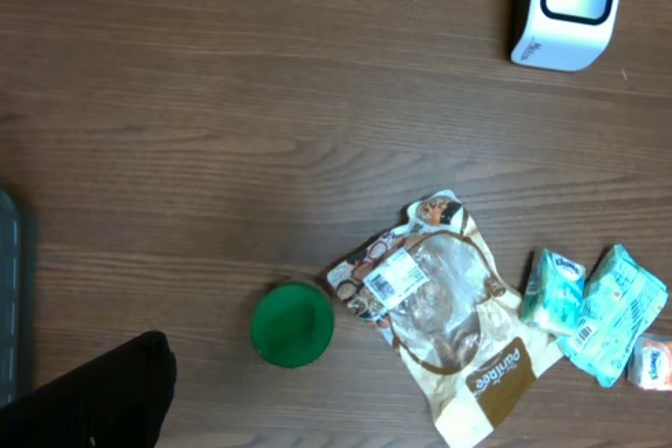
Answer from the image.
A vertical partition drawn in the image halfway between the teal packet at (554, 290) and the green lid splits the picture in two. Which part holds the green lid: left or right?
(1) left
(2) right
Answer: 1
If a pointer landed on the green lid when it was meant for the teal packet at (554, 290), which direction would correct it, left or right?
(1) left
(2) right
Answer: 2
